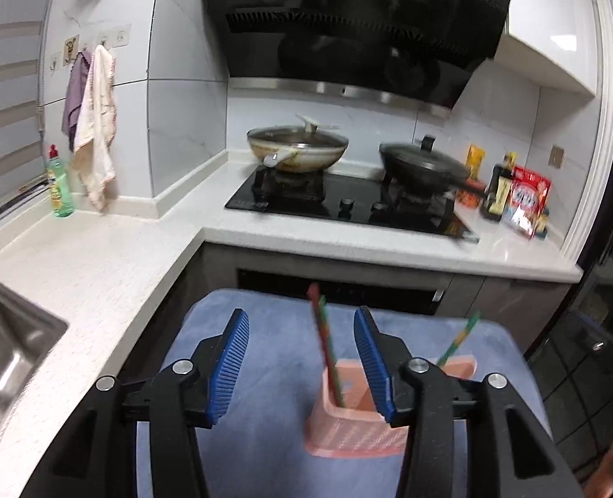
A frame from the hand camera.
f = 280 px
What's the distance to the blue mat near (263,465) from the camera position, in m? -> 0.268 metres
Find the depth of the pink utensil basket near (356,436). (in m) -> 0.246 metres
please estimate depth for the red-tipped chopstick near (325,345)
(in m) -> 0.247 metres
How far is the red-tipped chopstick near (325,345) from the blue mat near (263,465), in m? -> 0.199 metres
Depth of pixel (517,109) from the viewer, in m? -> 0.887 metres
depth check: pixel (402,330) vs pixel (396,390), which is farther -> pixel (402,330)
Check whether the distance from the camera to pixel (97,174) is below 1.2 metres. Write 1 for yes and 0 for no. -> 1
